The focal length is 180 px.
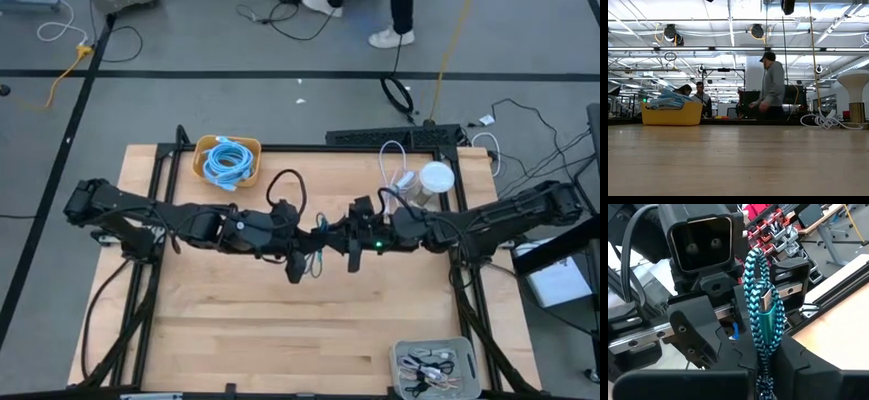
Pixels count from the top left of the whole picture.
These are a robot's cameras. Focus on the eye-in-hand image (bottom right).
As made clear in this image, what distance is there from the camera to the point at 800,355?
0.07m

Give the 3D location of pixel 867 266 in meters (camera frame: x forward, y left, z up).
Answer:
(0.602, -0.453, 0.125)

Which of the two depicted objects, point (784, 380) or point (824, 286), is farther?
point (824, 286)

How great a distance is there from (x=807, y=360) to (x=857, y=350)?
0.45 meters

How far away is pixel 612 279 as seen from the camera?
0.50 meters

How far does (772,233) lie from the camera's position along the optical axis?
86.11 inches

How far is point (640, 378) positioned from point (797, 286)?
16.1 centimetres

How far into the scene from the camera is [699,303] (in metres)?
0.13

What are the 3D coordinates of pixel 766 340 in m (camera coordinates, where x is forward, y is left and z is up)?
(0.078, -0.012, -0.017)

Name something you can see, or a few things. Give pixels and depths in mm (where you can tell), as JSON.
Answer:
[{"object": "teal metal plug", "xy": [769, 320], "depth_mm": 77}, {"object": "doubled strands", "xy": [763, 367]}]

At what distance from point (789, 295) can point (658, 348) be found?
0.14 metres

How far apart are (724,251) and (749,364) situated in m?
0.11

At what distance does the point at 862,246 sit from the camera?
246.5 cm

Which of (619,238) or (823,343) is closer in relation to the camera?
(619,238)

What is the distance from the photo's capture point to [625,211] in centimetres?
15.9

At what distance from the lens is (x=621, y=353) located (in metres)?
0.14

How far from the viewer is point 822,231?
7.858 ft

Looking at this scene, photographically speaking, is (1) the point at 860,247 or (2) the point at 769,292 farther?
(1) the point at 860,247
